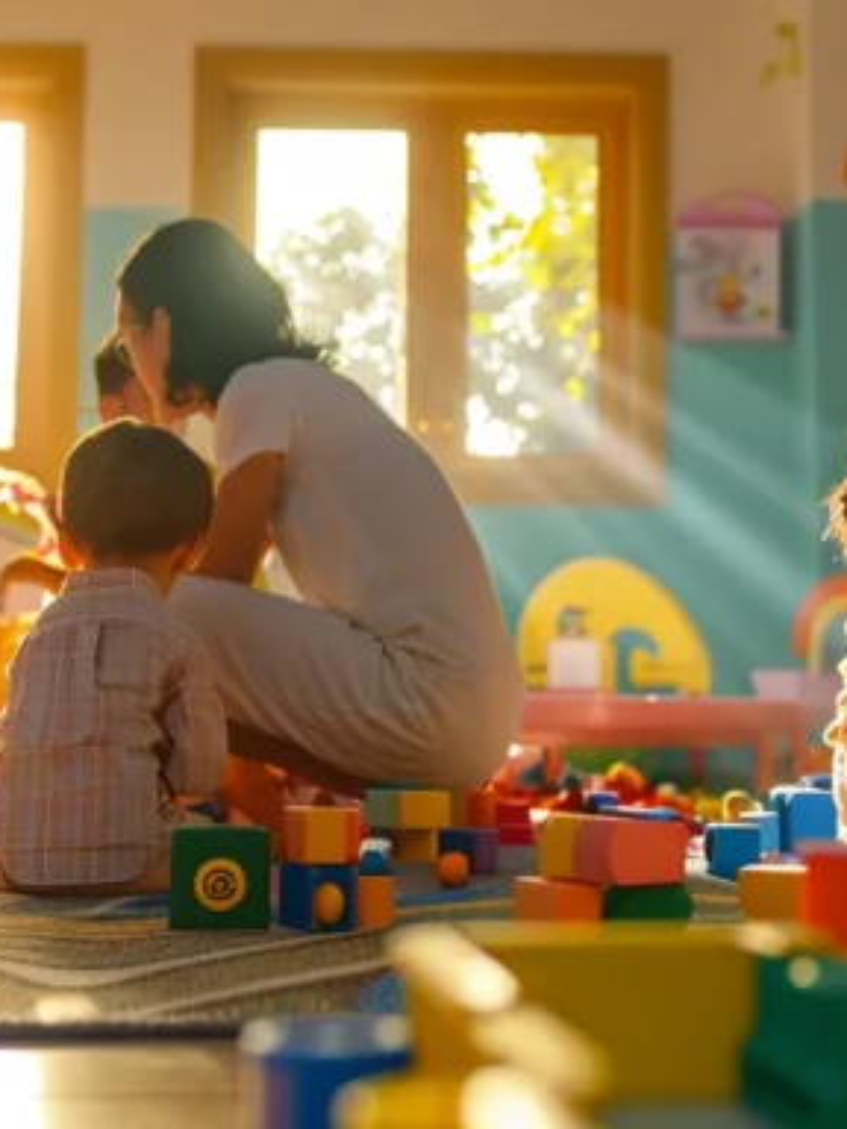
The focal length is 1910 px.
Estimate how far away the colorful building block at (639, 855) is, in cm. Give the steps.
Opposite edges: (575, 848), (687, 857)
Actual size ≈ 9.1 cm
Size in the image = sqrt((687 - 575)^2 + (857 - 848)^2) = 112 px
Distance = focal length * actual size / size in the image = 1910 * 9.1 / 112 = 155.2 cm
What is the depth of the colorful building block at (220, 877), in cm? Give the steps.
Opposite edges: (169, 877), (273, 877)
Actual size ≈ 9.1 cm
Size in the image = 273 - 169 = 104 px
Distance = focal length * actual size / size in the image = 1910 * 9.1 / 104 = 167.1 cm
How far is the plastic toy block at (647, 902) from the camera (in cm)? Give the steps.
Opposite edges: (601, 904), (695, 904)
Actual size ≈ 7.8 cm
Size in the image = 695 - 601 = 94 px
Distance = focal length * actual size / size in the image = 1910 * 7.8 / 94 = 158.5 cm
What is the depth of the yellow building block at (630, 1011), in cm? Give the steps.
Opposite edges: (487, 954), (755, 958)
Actual size ≈ 9.2 cm
Size in the image = sqrt((755 - 487)^2 + (958 - 954)^2) = 268 px
Distance = focal length * actual size / size in the image = 1910 * 9.2 / 268 = 65.6 cm
